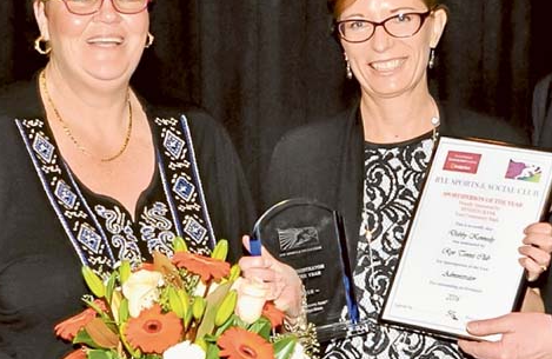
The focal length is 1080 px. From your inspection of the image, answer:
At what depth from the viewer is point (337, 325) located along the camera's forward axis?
245 cm

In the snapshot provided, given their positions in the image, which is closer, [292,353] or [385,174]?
[292,353]

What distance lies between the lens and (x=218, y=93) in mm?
3591

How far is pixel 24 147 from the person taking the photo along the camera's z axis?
7.84 feet

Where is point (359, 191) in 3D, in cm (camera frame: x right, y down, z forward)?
(20, 3, 262)

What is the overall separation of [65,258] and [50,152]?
0.24 metres

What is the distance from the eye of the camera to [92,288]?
2.04m

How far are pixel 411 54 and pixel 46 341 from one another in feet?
3.51

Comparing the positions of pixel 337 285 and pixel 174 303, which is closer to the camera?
pixel 174 303

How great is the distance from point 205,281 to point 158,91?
59.9 inches

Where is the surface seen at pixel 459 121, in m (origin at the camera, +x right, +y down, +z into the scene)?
(0.46, -0.14, 2.68)

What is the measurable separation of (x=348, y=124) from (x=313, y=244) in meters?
0.41

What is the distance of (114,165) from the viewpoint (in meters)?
2.47

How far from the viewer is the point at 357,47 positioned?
2.62 meters

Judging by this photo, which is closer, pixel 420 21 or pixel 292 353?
pixel 292 353

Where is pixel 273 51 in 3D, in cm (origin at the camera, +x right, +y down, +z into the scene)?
(-1, -42, 353)

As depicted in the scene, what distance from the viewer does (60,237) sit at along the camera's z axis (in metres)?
2.35

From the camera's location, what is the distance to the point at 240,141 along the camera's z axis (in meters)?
3.59

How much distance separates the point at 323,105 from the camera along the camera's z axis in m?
3.54

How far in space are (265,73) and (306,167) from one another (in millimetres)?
907

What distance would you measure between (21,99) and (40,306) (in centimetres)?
47
